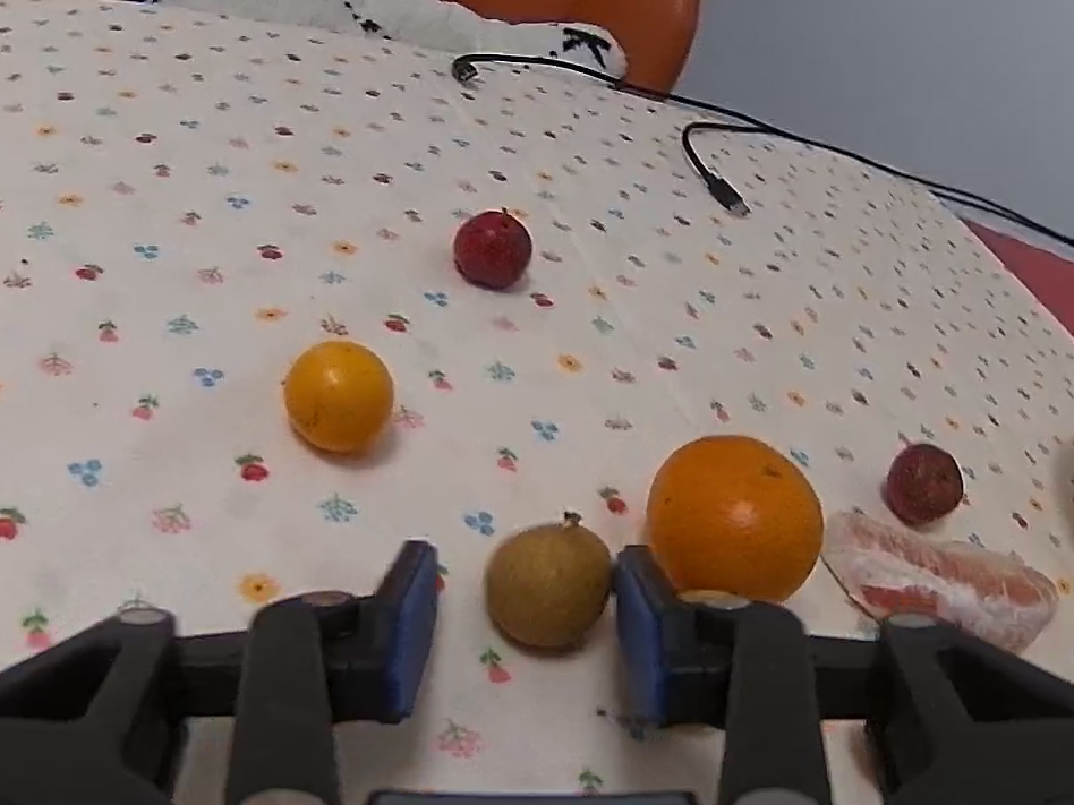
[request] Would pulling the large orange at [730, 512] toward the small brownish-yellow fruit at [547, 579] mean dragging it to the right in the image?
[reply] No.
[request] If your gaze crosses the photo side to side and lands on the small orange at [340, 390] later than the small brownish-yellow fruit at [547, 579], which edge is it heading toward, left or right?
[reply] Left.
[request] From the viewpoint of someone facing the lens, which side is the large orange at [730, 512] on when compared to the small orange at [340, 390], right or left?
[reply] Left.
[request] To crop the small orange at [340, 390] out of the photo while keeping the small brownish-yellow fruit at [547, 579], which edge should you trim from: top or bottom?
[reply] Top.
